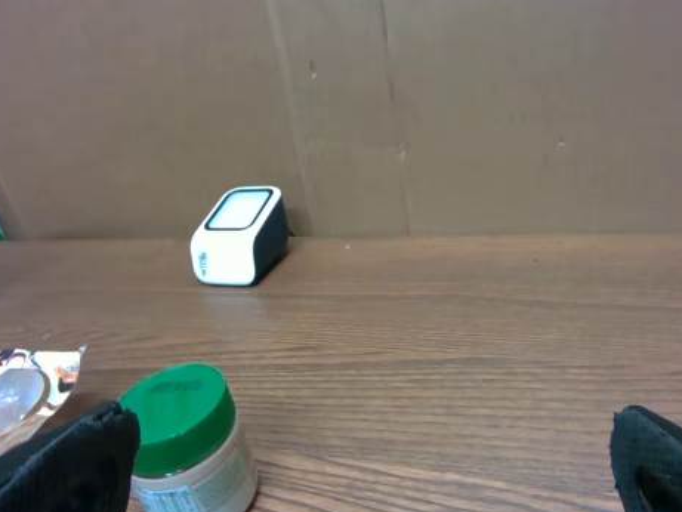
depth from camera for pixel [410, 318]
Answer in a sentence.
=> Pixel [410, 318] is at a depth of 469 millimetres.
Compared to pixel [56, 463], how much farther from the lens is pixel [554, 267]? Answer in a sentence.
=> The camera's distance to pixel [554, 267] is greater than its distance to pixel [56, 463] by 433 millimetres.
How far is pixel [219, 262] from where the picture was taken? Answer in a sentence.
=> Along the camera's viewing axis, pixel [219, 262] is 592 millimetres out.
